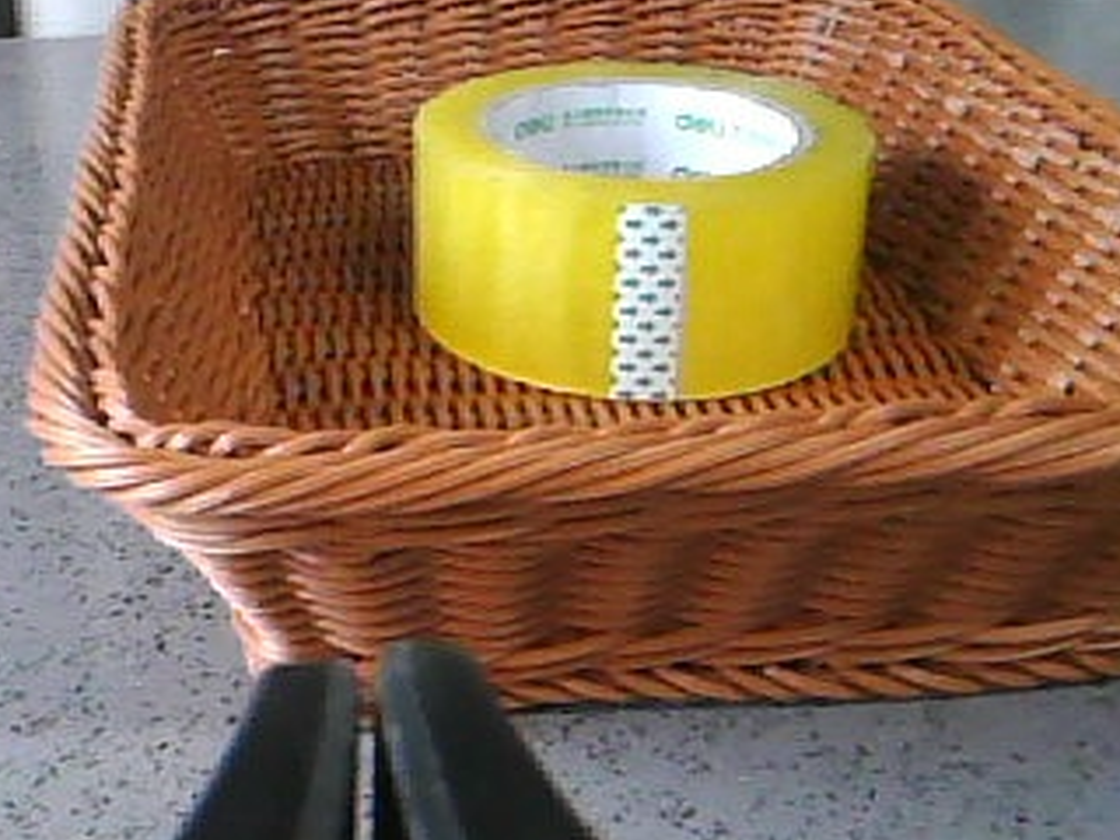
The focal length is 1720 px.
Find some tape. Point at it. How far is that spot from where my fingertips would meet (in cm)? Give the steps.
Where the fingertips would meet: pixel (397, 827), depth ~ 11.6 cm
Tape: pixel (638, 229), depth ~ 37.3 cm
Ahead = object depth - fingertip depth = 37.3 - 11.6 = 25.7 cm
Right of the fingertips ~ 5.1 cm
Down from the fingertips ~ -5.6 cm
Total distance = sqrt(ahead**2 + right**2 + down**2) = sqrt(25.7**2 + 5.1**2 + (-5.6)**2) = 26.8 cm
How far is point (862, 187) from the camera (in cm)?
40.2
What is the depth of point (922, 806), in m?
0.29
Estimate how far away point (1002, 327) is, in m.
0.41
